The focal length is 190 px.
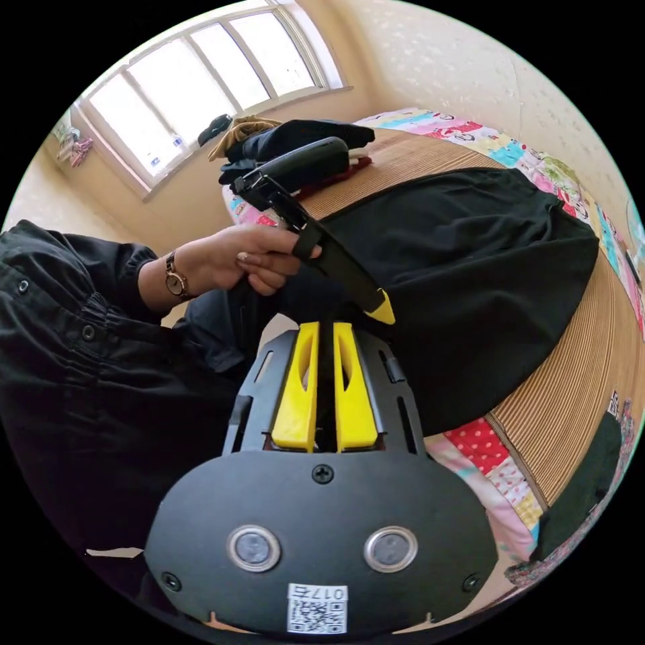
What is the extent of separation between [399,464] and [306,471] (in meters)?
0.028

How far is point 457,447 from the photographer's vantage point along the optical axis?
230 mm

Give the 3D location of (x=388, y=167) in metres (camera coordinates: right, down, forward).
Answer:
(0.236, -0.574, 0.503)

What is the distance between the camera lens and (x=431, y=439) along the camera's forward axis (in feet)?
0.842

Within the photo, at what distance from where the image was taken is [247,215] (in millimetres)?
600

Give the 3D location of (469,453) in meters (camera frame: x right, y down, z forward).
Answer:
(0.249, 0.214, 0.215)

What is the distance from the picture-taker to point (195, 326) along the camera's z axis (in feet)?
1.374

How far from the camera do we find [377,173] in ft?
1.655

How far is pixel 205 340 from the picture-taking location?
401mm

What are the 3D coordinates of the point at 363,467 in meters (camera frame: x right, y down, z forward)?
(0.012, 0.042, 0.046)

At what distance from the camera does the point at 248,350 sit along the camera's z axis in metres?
0.437

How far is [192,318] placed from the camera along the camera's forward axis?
0.447 m

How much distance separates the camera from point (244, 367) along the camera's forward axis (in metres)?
0.415
